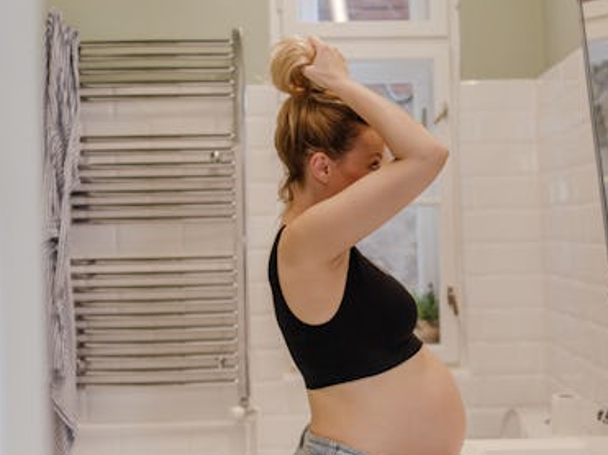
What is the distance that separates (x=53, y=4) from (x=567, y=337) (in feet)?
6.85

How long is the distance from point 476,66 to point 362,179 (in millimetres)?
1632

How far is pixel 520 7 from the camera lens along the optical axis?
3408 millimetres

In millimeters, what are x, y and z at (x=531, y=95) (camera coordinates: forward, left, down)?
(3384, -809, -469)

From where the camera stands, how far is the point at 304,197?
6.86 feet

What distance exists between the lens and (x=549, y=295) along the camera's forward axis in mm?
3261

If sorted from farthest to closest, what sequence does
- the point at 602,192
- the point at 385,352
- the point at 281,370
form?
1. the point at 281,370
2. the point at 602,192
3. the point at 385,352

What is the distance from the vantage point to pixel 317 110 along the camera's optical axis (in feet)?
6.85

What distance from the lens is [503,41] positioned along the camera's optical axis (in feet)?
11.2

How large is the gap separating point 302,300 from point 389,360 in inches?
8.7

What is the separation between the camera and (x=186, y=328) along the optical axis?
3359 mm

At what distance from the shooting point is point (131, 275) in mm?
3414

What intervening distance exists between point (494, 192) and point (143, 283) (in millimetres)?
1253

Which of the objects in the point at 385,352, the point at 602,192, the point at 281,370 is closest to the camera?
the point at 385,352

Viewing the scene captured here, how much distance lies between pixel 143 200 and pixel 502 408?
4.69 ft

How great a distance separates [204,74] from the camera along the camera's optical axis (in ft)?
11.2

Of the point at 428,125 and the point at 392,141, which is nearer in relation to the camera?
the point at 392,141

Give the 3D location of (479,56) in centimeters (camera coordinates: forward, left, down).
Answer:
(342, -63, -61)

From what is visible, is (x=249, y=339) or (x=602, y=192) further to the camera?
(x=249, y=339)

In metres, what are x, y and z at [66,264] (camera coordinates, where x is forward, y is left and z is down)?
(3.26, 0.77, 0.12)

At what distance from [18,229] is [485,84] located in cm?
322

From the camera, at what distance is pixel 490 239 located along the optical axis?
3373mm

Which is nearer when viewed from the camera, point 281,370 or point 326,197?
point 326,197
